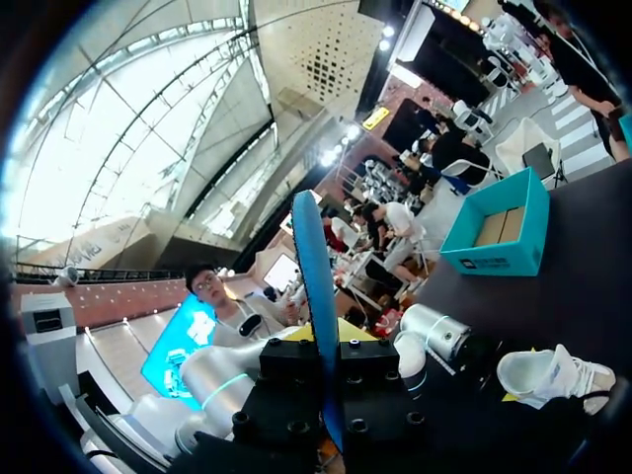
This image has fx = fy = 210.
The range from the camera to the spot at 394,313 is 188 centimetres.
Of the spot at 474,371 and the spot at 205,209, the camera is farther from the spot at 205,209.
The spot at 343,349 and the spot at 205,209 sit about 633 centimetres from each other.
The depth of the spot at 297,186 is 719 centimetres.
